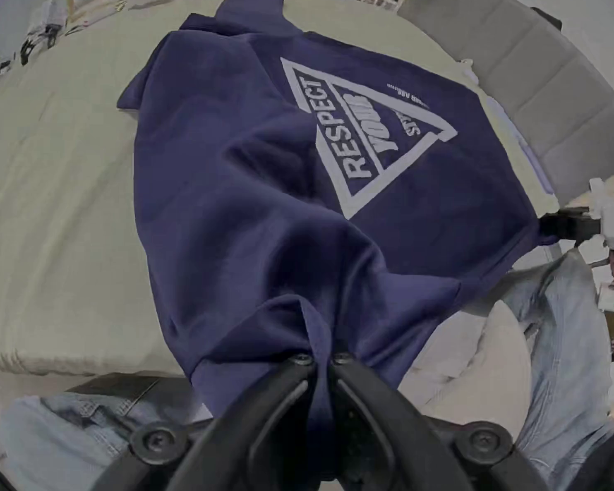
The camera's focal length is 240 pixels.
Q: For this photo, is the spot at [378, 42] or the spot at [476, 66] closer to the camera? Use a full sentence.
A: Comparing how far the spot at [378, 42] and the spot at [476, 66] are from the camera, the nearer is the spot at [378, 42].
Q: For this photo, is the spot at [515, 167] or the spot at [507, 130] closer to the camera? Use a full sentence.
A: Comparing how far the spot at [515, 167] and the spot at [507, 130] are from the camera, the nearer is the spot at [515, 167].
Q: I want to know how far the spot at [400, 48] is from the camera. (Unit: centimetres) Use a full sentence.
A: The camera is separated from the spot at [400, 48] by 40.9cm.
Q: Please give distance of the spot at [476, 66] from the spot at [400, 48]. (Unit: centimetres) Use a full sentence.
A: The distance of the spot at [476, 66] from the spot at [400, 48] is about 39.2cm.
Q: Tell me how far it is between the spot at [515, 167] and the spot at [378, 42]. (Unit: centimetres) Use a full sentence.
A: Measured in 3D, the distance from the spot at [515, 167] to the spot at [378, 42] is 41.4cm.
